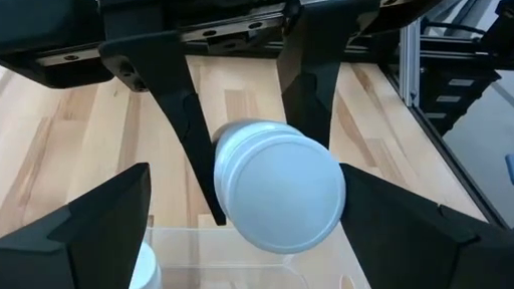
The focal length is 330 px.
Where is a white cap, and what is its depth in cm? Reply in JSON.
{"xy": [283, 197], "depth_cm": 9.7}
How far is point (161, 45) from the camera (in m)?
0.117
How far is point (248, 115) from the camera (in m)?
0.444
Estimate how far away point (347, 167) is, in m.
0.102
